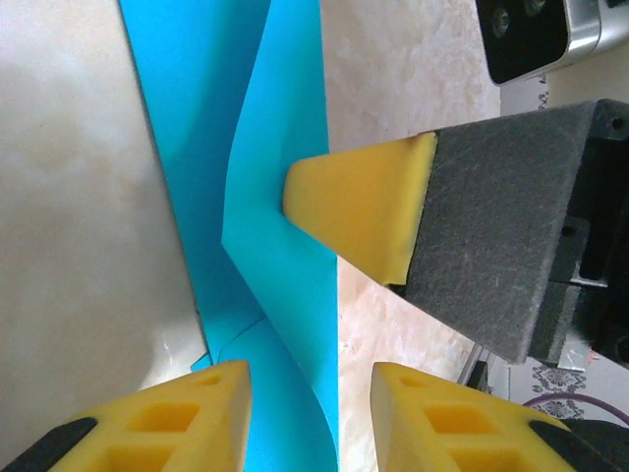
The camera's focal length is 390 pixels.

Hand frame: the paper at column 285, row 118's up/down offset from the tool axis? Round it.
2 inches up

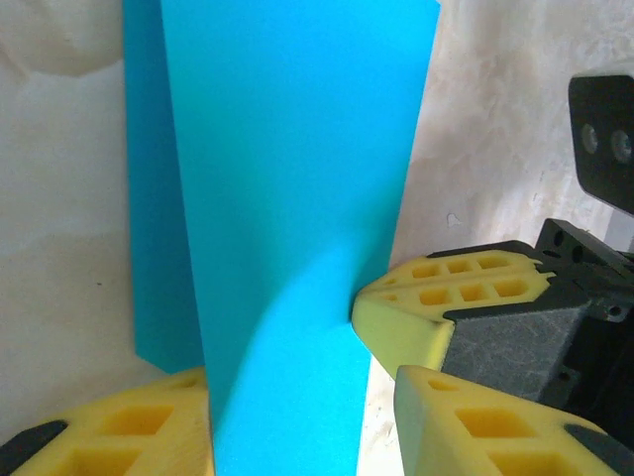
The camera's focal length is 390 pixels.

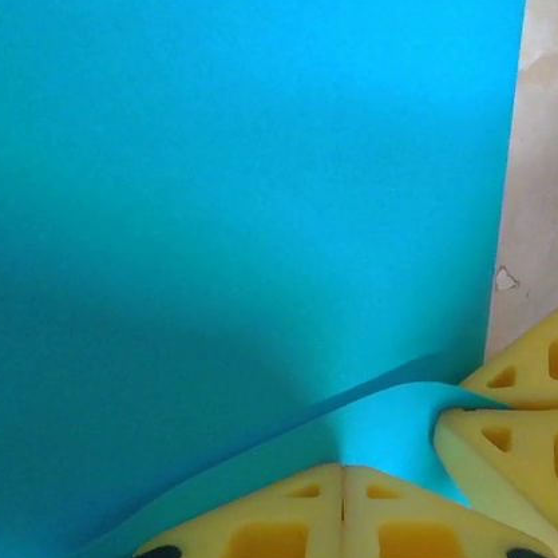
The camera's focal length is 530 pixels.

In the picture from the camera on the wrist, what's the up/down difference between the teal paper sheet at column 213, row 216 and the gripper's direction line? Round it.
2 inches up

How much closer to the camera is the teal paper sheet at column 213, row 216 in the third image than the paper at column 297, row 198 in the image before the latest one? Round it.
2 inches

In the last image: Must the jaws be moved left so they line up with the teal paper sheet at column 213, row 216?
yes

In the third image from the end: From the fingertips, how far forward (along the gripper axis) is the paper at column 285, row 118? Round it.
2 inches

